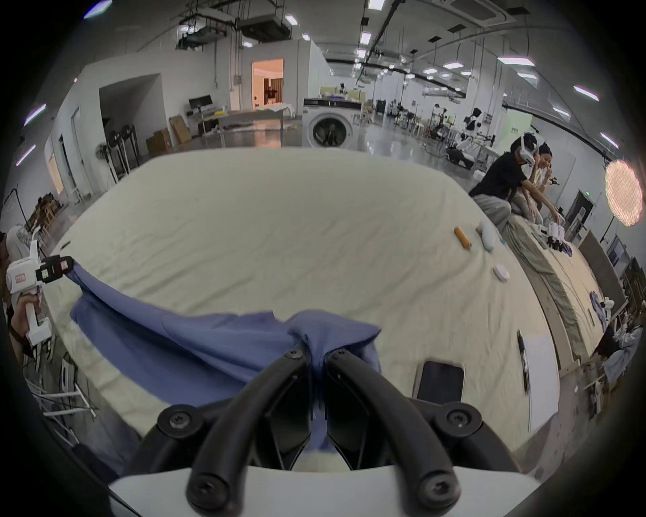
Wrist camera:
I'd like to know the distance between pixel column 341, row 199 and pixel column 253, row 98.
A. 1534 millimetres B. 3328 millimetres C. 15655 millimetres D. 7218 millimetres

D

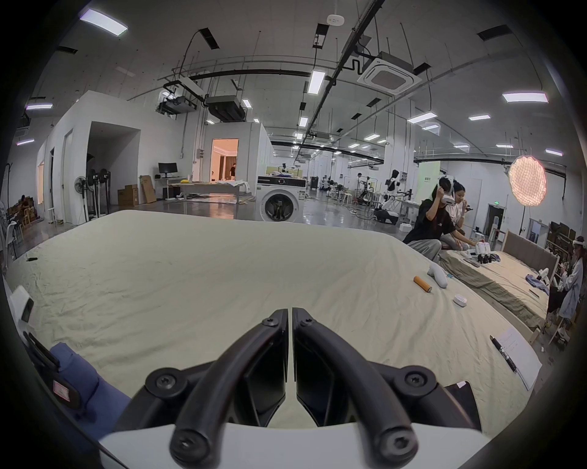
I'd like to know the distance between pixel column 366, row 159 and pixel column 298, row 191.
A. 7005 millimetres B. 4689 millimetres

A

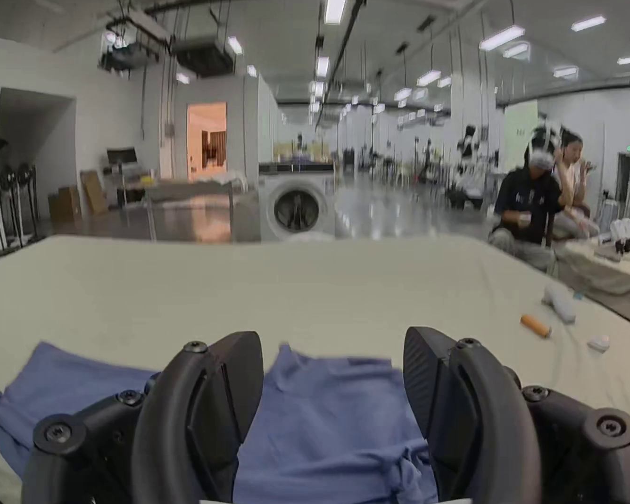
I'd like to know the distance between pixel column 435, row 206 and pixel column 377, row 84.
A. 5335 millimetres B. 8579 millimetres C. 3317 millimetres

A

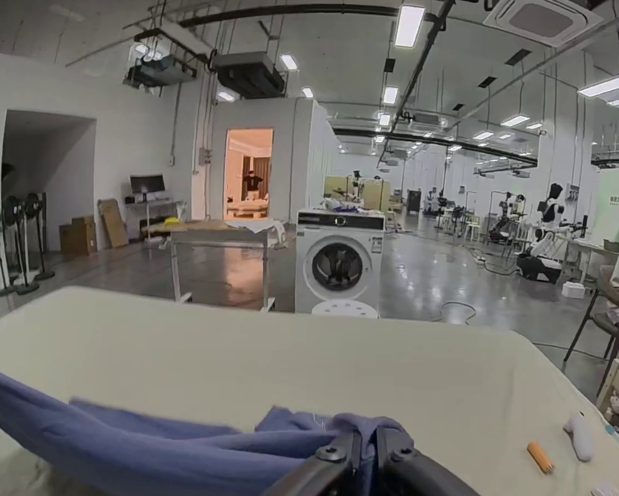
I'd like to know the distance between pixel column 353, row 27 and pixel column 276, row 137.
A. 3340 millimetres B. 2020 millimetres C. 5523 millimetres D. 9133 millimetres

A

